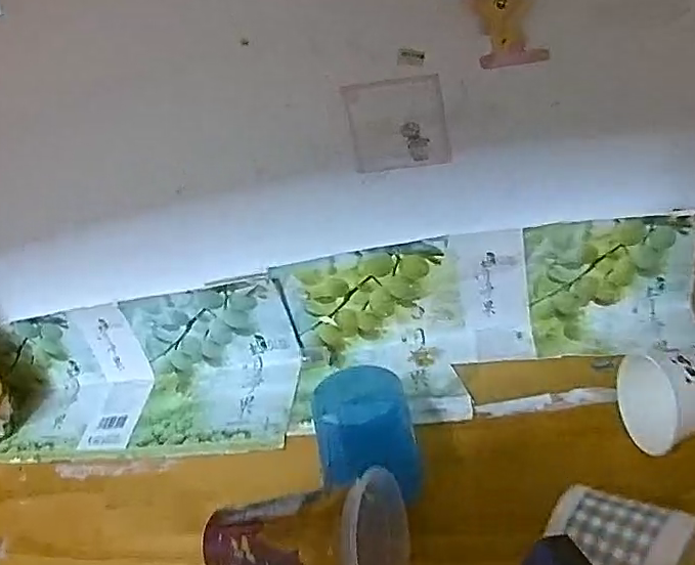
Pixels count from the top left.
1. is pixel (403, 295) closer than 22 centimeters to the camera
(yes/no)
no
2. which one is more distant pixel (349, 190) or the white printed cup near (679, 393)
pixel (349, 190)
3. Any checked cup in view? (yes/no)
yes
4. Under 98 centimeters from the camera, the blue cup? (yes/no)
yes
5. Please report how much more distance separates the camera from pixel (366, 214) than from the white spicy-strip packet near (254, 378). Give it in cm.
not in frame
